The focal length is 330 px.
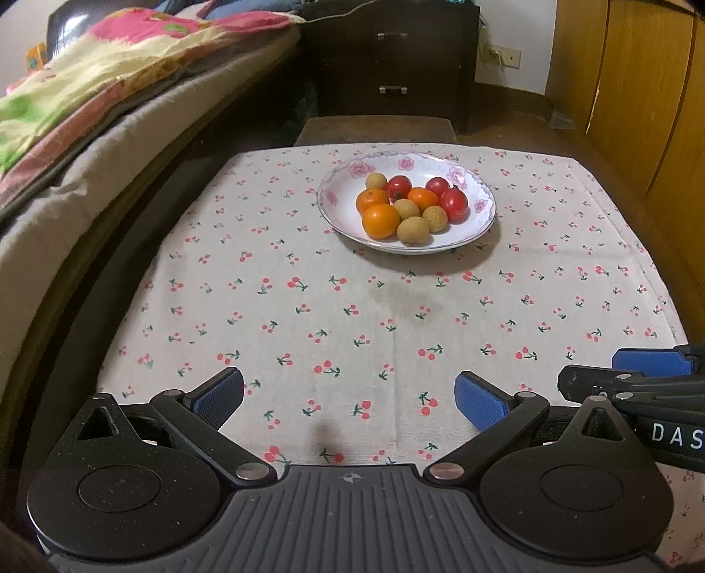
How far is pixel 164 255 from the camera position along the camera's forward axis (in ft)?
1.025

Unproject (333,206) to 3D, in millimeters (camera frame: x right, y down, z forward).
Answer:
(-20, -96, 337)

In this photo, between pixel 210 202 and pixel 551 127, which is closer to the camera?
pixel 210 202

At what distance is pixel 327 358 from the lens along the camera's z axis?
251mm

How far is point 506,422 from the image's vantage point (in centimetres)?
7.9

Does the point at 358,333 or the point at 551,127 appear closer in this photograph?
the point at 358,333

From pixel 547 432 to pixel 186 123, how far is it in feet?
1.648

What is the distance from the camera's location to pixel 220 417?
0.384ft

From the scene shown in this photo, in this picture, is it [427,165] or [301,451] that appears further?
[427,165]

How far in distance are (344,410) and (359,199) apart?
0.679 feet

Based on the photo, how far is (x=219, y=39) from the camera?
1.412 ft

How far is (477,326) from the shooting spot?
0.261m

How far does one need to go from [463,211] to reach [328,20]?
0.923 metres

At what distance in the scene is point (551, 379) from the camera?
0.224 metres

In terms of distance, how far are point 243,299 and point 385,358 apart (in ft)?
0.452

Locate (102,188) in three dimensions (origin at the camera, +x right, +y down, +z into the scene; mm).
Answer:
(-245, -108, 241)

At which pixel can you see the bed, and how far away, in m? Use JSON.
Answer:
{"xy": [110, 110], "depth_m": 0.254}

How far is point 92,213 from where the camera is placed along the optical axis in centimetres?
23.6
